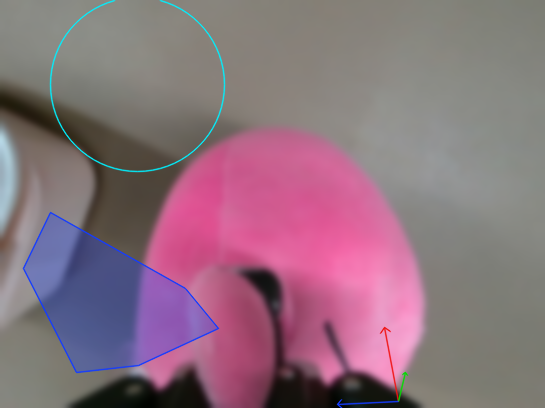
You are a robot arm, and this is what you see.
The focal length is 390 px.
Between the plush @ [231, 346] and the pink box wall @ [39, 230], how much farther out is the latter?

9 inches.

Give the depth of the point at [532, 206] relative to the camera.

15 inches.

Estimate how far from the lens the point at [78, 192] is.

16 inches.

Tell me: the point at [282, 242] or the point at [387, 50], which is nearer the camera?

The point at [282, 242].

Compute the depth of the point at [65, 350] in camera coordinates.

19 inches.

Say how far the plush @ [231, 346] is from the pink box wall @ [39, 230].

12 inches.

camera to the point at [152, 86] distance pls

17 inches.

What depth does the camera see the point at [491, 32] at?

15 inches.

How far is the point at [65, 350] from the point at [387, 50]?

20 inches.

